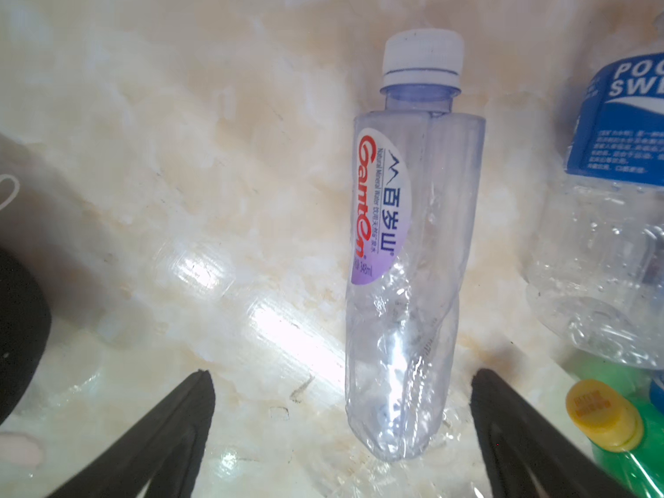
Depth estimate for the white cap, please.
4.6 inches
Give an estimate of the overall length of the white cap.
1.2 inches
